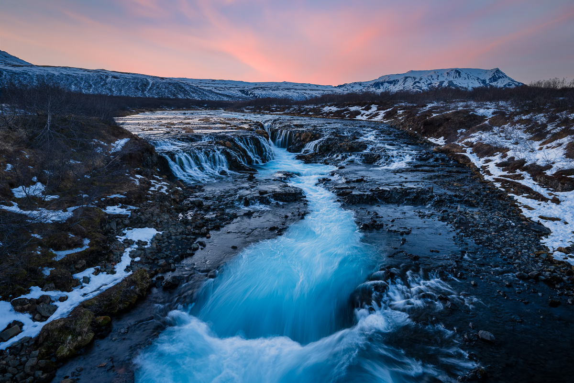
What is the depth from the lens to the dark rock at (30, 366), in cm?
448.8
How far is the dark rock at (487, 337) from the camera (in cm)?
532.0
